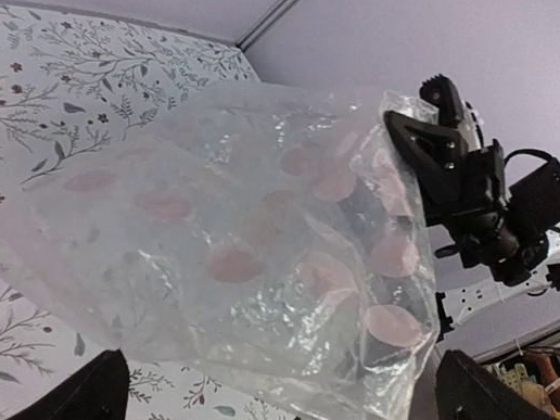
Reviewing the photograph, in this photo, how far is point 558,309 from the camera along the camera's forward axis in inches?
26.38

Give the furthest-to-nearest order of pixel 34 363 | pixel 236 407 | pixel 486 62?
pixel 486 62 → pixel 236 407 → pixel 34 363

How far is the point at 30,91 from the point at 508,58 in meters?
0.85

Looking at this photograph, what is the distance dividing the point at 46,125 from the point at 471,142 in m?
0.47

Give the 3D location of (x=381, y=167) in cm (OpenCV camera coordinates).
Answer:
(6.5, -2.7, 23.0)

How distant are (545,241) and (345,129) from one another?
10.49 inches

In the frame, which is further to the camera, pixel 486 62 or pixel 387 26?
pixel 387 26

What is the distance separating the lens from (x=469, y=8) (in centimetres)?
64.8

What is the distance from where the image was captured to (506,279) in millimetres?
337

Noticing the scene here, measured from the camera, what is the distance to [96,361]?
8.4cm

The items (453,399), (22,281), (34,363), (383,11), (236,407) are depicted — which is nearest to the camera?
(453,399)

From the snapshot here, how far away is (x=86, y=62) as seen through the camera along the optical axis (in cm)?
46.9

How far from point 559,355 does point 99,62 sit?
112.0cm

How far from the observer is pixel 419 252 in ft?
0.65

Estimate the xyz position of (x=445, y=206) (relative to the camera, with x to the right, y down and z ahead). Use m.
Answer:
(0.128, -0.001, 0.266)

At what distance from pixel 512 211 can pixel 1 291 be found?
47.3cm

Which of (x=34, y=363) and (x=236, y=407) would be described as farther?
(x=236, y=407)

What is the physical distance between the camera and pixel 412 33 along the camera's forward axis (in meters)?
0.72

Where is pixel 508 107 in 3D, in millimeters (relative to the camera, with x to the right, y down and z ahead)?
(483, -209, 658)

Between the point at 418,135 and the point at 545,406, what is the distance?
894mm

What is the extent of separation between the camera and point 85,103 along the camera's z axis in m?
0.44

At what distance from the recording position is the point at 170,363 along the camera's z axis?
360 millimetres

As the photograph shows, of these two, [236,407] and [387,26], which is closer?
[236,407]
